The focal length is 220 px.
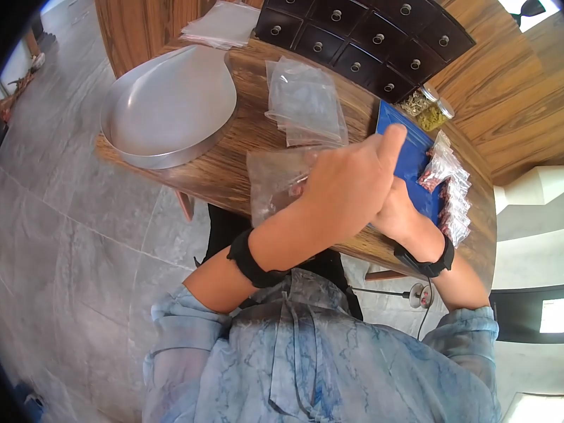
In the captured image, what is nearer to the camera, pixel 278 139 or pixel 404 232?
pixel 404 232

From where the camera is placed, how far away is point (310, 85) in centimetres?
39.1

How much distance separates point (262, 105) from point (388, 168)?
0.913 ft

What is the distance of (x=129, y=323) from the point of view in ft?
2.48

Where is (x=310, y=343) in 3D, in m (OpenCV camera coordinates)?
(0.029, 0.142, 0.201)

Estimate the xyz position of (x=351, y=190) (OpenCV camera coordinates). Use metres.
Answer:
(0.057, -0.018, 0.174)

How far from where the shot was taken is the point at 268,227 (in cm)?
20.7

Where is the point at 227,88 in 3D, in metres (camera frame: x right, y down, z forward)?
(-0.090, -0.195, 0.298)

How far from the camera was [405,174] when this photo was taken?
18.11 inches

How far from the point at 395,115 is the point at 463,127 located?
0.54m

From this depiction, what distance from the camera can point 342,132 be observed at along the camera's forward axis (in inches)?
14.79

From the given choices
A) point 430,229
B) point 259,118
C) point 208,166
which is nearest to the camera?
point 430,229

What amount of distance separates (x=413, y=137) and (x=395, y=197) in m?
0.34

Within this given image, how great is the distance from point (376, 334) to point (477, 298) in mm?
186

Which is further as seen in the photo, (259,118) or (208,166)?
(259,118)

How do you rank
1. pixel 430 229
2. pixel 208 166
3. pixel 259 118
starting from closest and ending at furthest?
pixel 430 229 < pixel 208 166 < pixel 259 118

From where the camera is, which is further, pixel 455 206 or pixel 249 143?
pixel 455 206

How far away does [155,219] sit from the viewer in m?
0.94

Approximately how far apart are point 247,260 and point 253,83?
1.095 feet

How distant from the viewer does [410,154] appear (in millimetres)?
442

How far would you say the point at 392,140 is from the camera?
0.16 m

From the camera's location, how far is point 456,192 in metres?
0.38

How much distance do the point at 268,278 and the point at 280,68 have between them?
38.6 centimetres
